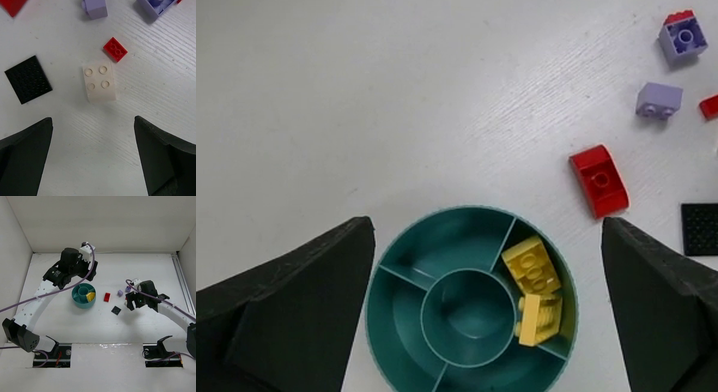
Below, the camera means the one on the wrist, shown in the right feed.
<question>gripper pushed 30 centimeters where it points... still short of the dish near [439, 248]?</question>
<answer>no</answer>
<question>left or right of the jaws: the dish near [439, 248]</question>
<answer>left</answer>
